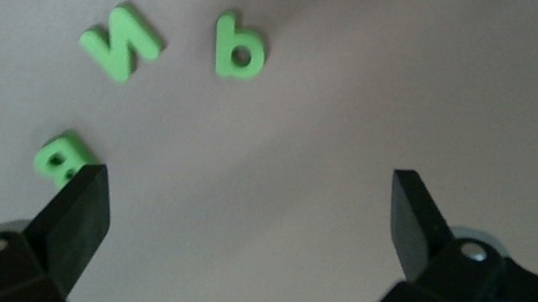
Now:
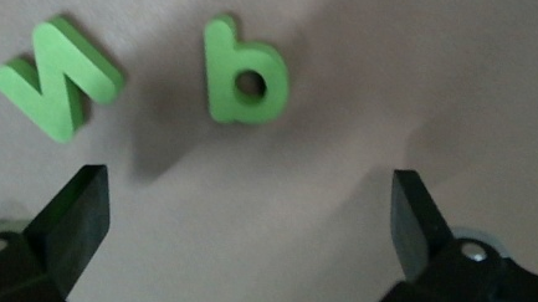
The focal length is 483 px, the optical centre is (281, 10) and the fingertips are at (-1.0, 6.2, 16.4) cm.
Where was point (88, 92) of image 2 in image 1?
[140, 52]
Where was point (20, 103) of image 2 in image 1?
[95, 56]
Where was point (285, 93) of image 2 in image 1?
[262, 61]
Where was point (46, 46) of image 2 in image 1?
[117, 22]
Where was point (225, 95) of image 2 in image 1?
[225, 60]
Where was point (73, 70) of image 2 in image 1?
[133, 38]
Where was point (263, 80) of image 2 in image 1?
[250, 52]
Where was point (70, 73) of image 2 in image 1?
[131, 40]
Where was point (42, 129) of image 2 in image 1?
[107, 73]
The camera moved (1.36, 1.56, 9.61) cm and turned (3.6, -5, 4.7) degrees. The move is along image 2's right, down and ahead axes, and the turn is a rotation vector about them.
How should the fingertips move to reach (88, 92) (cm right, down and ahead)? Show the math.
Same point in image 1: (140, 52)
Lens distortion: small
With the camera's turn undone = (140, 52) rotated by (-3.6, 5, -4.7) degrees = (189, 91)
Shift in x = 189 - 88 = 101 px
Pixels from centre = 189 - 281 = -92 px
Depth = (focal length * move right - pixels from centre * move ahead) / shift = (483 * 1.36 - (-92) * 9.61) / 101 = (656.88 - (-884.12)) / 101 = 1541 / 101 = 15.3 cm
Right of the camera = (x - centre x) * depth / focal length = (88 - 281) * 15.3 / 483 = -6.1 cm
Down from the camera = (y - centre y) * depth / focal length = (92 - 10) * 15.3 / 483 = 2.6 cm
Offset = (right, down, depth) - fingertips = (-6.1, 2.6, 15.3) - (-1.0, 6.2, 16.4) = (-5.1, -3.6, -1.1) cm
Between the fingers? no
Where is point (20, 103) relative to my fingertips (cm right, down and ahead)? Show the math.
Same point in image 1: (95, 56)
Lens distortion: small
With the camera's turn undone = (95, 56) rotated by (-3.6, 5, -4.7) degrees = (146, 98)
Shift in x = 146 - 20 = 126 px
Pixels from centre = 146 - 281 = -135 px
Depth = (focal length * move right - pixels from centre * move ahead) / shift = (483 * 1.36 - (-135) * 9.61) / 126 = (656.88 - (-1297.35)) / 126 = 1954.23 / 126 = 15.5 cm
Right of the camera = (x - centre x) * depth / focal length = (20 - 281) * 15.5 / 483 = -8.4 cm
Down from the camera = (y - centre y) * depth / focal length = (103 - 10) * 15.5 / 483 = 3.0 cm
Offset = (right, down, depth) - fingertips = (-8.4, 3.0, 15.5) - (-1.0, 6.2, 16.4) = (-7.4, -3.2, -0.9) cm
Between the fingers? no
